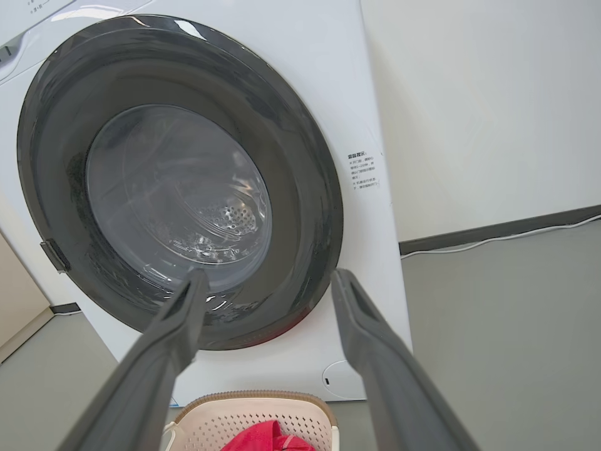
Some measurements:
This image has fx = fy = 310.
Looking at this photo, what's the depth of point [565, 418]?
~50.8cm
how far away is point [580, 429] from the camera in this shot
~48.8cm
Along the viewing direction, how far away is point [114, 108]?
~36.6cm
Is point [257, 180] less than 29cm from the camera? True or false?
False
